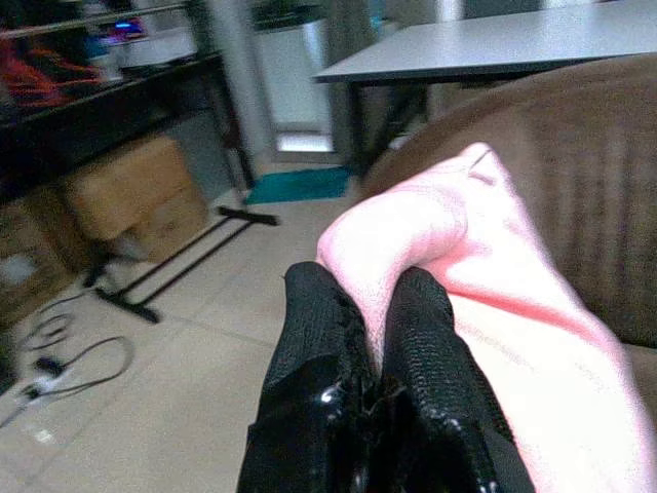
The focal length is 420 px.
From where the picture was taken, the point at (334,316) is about 6.8cm away.
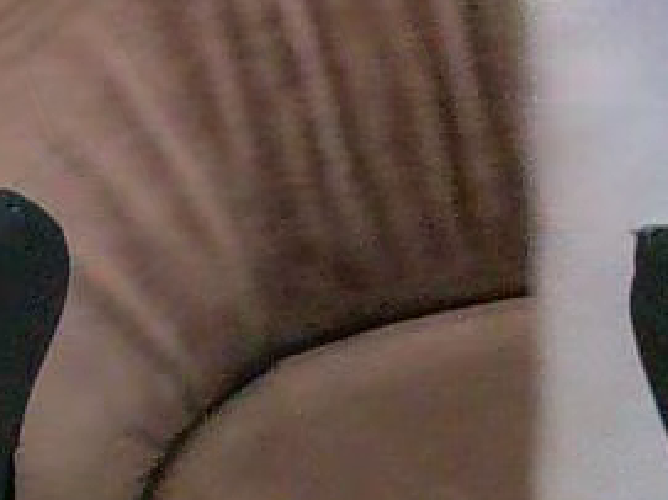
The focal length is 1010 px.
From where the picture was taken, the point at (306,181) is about 64.6cm away.
